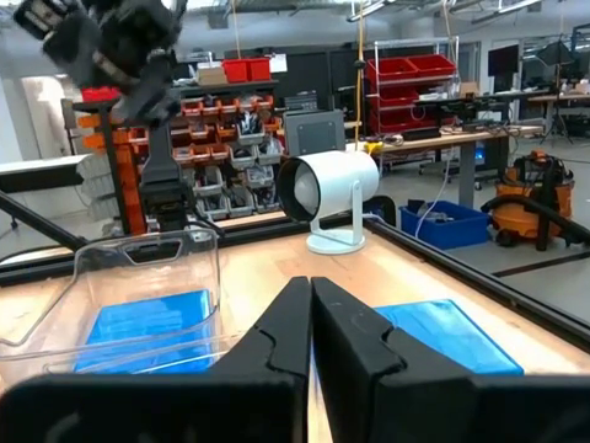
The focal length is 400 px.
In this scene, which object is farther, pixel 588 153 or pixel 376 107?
pixel 588 153

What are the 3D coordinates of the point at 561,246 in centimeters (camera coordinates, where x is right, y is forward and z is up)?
(167.3, 258.9, -15.9)

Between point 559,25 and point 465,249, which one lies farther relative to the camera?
point 559,25

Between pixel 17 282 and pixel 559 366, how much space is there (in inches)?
29.99

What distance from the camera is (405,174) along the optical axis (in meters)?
3.85

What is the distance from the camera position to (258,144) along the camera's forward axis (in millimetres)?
2270

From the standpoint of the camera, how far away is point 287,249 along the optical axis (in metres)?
0.69

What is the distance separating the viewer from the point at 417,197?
3393 millimetres

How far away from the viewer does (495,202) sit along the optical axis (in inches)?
104.76

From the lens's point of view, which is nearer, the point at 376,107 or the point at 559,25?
the point at 376,107

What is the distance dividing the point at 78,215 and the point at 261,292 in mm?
2840

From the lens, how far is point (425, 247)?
0.62m

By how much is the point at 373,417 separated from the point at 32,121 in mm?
5512

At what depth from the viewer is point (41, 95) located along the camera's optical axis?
4416mm

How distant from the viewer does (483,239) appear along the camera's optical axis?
2.71 metres

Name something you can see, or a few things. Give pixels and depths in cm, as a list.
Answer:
- shop vacuum (532, 196): 254.2 cm

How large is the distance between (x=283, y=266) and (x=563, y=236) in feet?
8.50

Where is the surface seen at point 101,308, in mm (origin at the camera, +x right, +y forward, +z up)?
(-274, 547, -123)
